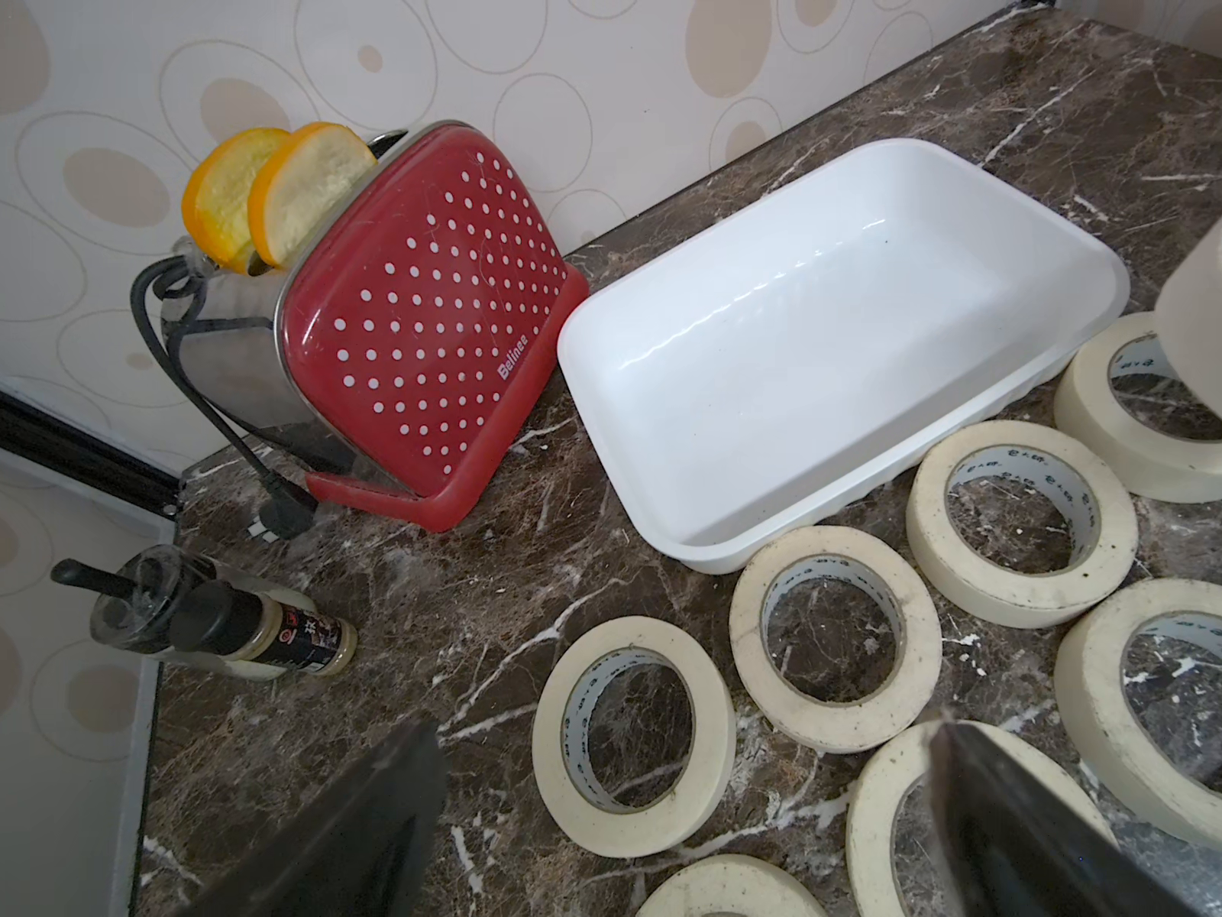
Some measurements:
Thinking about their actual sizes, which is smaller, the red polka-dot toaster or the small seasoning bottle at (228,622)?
the small seasoning bottle
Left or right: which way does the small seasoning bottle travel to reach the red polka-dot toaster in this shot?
right
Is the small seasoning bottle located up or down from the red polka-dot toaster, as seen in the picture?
down
